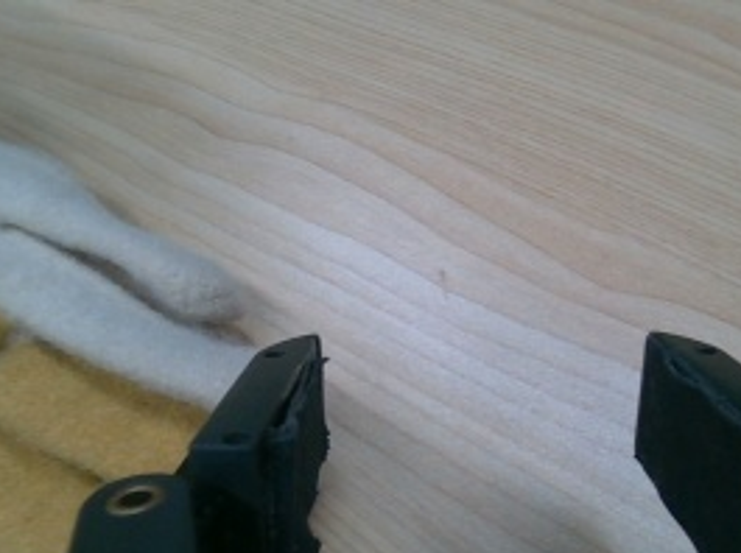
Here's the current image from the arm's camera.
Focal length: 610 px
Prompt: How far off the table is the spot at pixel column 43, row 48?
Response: Approximately 0.0 in

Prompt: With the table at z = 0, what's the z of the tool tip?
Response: Approximately 1.2 in

